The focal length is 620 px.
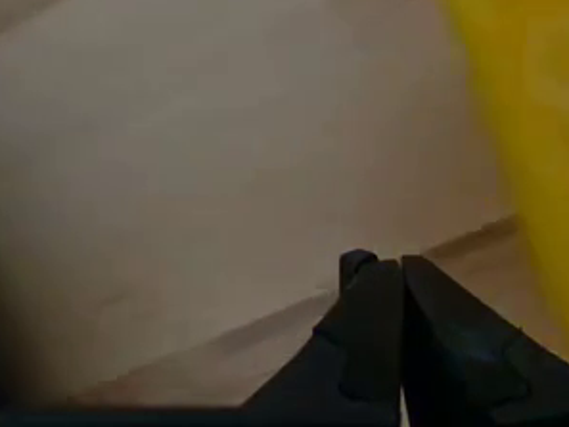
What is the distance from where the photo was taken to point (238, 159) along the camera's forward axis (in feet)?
0.517

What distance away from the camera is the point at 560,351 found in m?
0.145

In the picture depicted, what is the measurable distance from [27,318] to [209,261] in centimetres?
5.4

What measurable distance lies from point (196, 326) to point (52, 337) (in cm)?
4.1

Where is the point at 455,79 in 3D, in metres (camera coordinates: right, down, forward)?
(0.040, -0.032, 0.142)

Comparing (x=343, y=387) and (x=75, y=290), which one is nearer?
(x=343, y=387)

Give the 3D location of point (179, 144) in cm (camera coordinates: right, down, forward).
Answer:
(-2.6, -1.8, 16.0)

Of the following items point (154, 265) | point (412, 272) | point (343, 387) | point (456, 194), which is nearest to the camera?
point (343, 387)

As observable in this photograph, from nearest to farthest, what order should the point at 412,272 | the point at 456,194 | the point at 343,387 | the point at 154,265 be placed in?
the point at 343,387, the point at 412,272, the point at 456,194, the point at 154,265

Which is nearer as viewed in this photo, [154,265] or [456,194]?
[456,194]

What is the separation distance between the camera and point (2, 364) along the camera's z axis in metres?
0.180

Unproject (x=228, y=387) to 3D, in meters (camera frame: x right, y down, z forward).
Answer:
(-0.014, 0.046, 0.168)

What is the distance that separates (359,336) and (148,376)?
113 millimetres

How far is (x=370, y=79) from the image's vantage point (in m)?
0.147

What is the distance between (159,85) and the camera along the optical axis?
0.159m

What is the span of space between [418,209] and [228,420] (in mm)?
119

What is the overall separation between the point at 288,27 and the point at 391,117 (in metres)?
0.033

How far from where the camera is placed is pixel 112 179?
16.6cm

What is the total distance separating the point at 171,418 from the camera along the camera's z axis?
0.119 feet

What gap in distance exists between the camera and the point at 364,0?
144 mm

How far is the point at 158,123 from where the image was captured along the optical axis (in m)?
0.161

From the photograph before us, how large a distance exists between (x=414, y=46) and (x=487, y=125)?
0.025m

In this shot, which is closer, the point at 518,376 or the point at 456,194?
the point at 518,376
